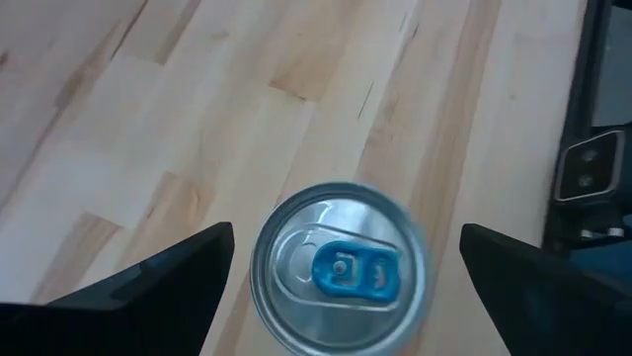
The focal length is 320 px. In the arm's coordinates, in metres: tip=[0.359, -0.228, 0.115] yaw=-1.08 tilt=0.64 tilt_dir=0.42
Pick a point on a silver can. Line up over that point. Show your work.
Silver can: pixel (341, 263)
Where the gripper would land: (348, 236)
Gap right in the picture ≈ -0.005 m
Gap up in the picture ≈ -0.009 m
Picture right, in the arm's axes = (cos(yaw), sin(yaw)) = (cos(-1.08), sin(-1.08)) = (0.471, -0.882)
Picture up, in the arm's axes = (-sin(yaw), cos(yaw)) = (0.882, 0.471)
Move = gap right × picture right + gap up × picture up = -0.005 × (0.471, -0.882) + (-0.009) × (0.882, 0.471) = (-0.010, 0.000) m
Target = tip + move = (0.359, -0.228) + (-0.010, 0.000) = (0.349, -0.228) m
Distance to move = √((-0.010)² + 0.000²) = 0.010 m
Lined up to begin with (within 0.02 m)? 0.010 < 0.02, so yes
